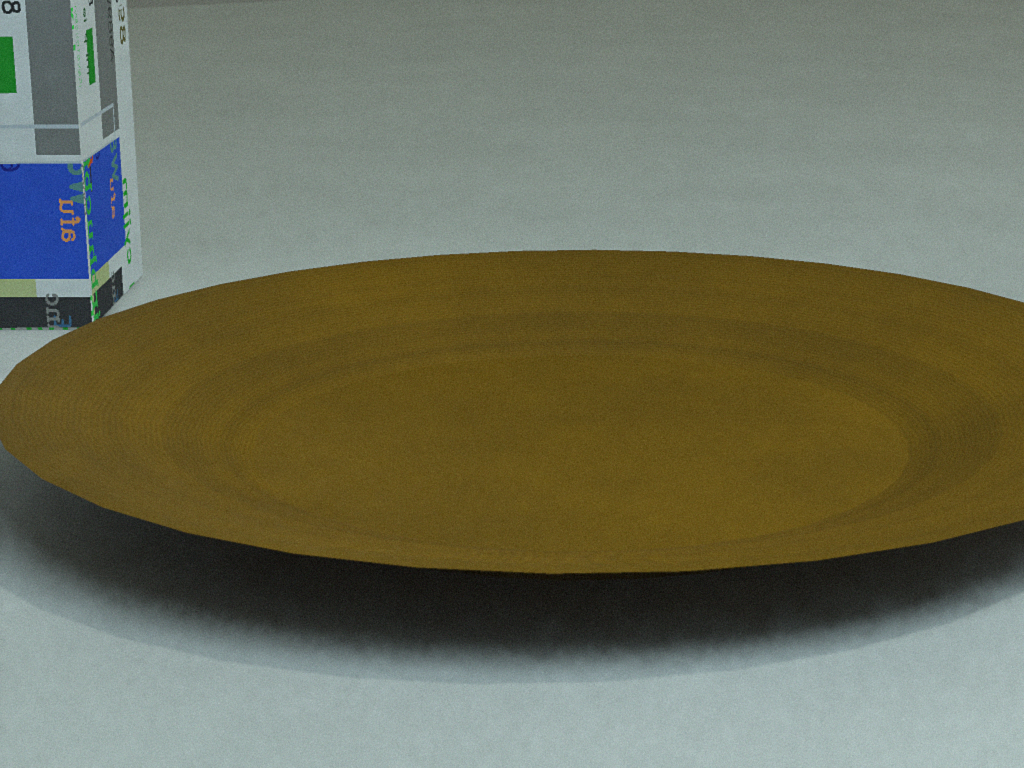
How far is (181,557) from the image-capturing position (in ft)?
1.158

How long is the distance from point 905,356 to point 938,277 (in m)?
0.124

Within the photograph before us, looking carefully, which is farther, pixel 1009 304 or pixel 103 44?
pixel 103 44

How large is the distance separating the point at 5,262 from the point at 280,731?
251mm

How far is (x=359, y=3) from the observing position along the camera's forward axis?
1.372m

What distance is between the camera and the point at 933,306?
17.99 inches

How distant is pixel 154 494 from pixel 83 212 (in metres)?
0.178

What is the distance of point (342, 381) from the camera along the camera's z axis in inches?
17.49

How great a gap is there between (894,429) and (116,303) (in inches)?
8.82

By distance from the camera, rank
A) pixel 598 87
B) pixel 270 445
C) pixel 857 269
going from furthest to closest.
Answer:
pixel 598 87, pixel 857 269, pixel 270 445

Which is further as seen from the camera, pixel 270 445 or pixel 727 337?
pixel 727 337

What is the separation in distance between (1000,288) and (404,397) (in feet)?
0.623

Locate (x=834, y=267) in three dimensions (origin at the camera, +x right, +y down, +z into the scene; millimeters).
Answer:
(76, -28, 485)

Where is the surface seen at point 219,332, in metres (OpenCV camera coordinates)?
(-0.064, -0.011, 0.450)

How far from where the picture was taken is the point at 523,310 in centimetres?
48.1

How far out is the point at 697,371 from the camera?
45.1 cm

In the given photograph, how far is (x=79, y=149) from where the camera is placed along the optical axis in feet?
1.629

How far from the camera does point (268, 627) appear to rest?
1.057ft

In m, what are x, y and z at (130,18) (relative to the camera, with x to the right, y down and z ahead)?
(-0.240, -0.230, 1.288)

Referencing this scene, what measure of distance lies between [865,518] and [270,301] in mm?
177

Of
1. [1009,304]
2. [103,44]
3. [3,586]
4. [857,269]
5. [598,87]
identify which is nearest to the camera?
[3,586]

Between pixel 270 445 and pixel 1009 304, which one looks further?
pixel 1009 304

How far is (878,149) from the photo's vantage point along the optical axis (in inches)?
30.13
